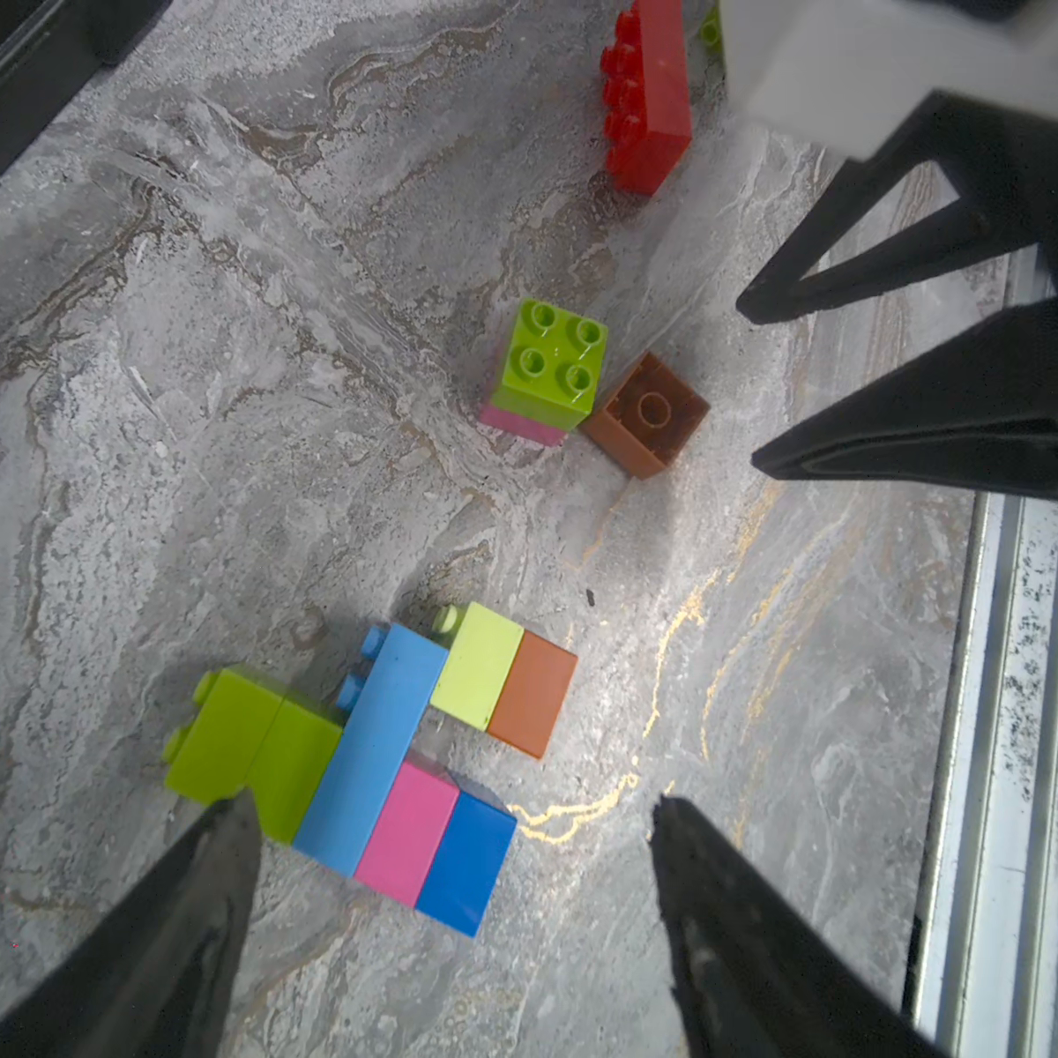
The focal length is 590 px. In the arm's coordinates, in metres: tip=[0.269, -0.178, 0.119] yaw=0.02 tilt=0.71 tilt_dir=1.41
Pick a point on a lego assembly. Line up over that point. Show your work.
Lego assembly: pixel (383, 762)
Going straight down, the gripper lands at: (413, 751)
Gap right in the image ≈ -0.009 m
Gap up in the image ≈ -0.003 m
Image right, in the arm's axes = (cos(yaw), sin(yaw)) = (cos(0.02), sin(0.02)) = (1.000, 0.020)
Image up, in the arm's axes = (-sin(yaw), cos(yaw)) = (-0.020, 1.000)
Move = gap right × image right + gap up × image up = -0.009 × (1.000, 0.020) + (-0.003) × (-0.020, 1.000) = (-0.009, -0.003) m
Target = tip + move = (0.269, -0.178) + (-0.009, -0.003) = (0.260, -0.181) m
Distance to move = √((-0.009)² + (-0.003)²) = 0.009 m
Lined up to begin with (within 0.02 m)? 0.009 < 0.02, so yes
